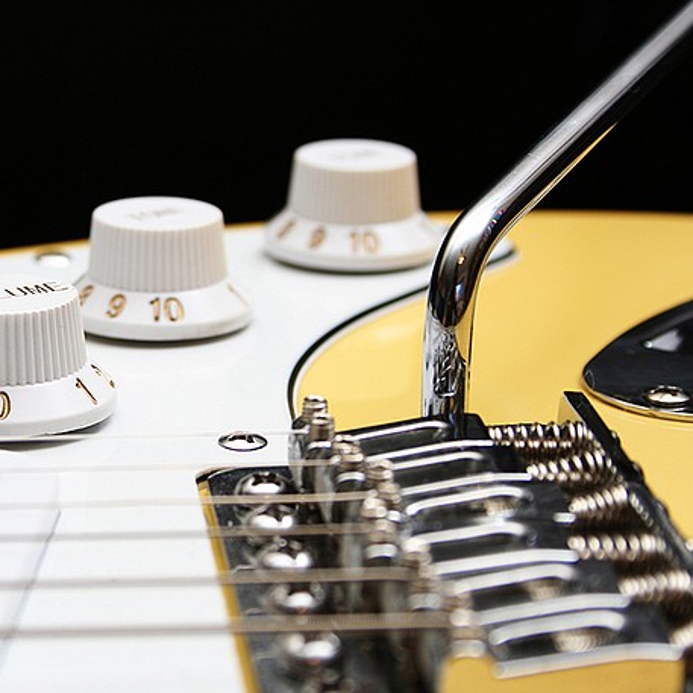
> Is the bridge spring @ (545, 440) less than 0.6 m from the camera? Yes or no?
Yes
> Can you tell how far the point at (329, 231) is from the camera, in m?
0.342 m
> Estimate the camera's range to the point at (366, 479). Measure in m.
0.235 m
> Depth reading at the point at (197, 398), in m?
0.287 m
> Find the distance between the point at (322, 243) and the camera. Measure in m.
0.341 m
